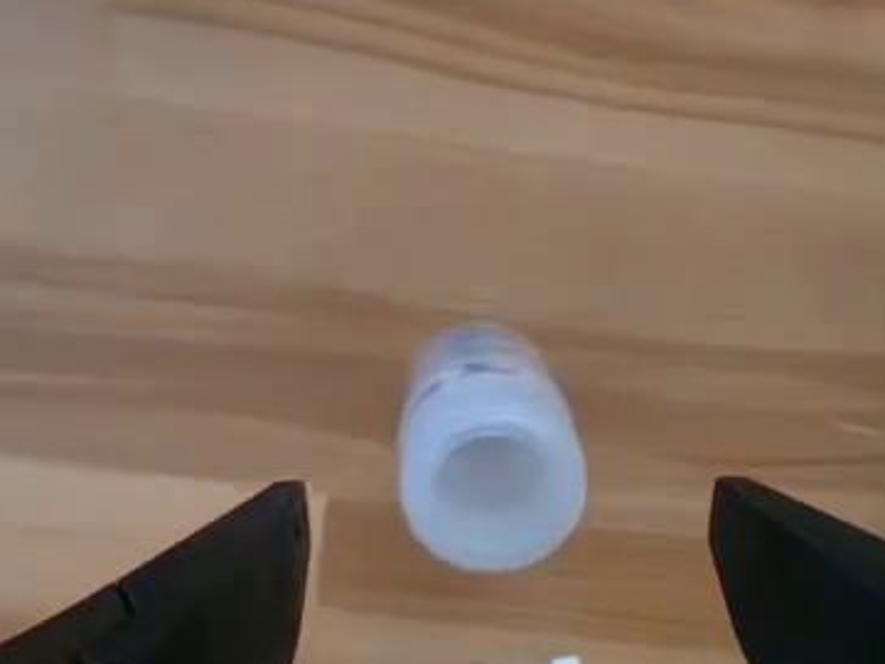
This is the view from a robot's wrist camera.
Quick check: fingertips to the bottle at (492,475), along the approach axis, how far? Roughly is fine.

0.02 m.

